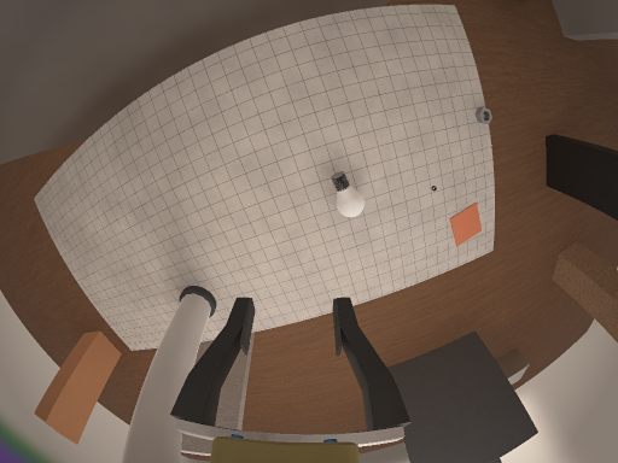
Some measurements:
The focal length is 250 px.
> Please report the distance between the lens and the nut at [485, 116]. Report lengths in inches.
Somewhere near 14.7 in.
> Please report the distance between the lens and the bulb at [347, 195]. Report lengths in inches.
Somewhere near 15.6 in.
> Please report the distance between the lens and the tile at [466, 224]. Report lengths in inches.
Somewhere near 18.7 in.
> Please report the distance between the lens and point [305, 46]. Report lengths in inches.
Somewhere near 12.8 in.
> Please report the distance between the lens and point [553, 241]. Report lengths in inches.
Somewhere near 50.3 in.
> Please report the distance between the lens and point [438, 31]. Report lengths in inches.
Somewhere near 12.1 in.
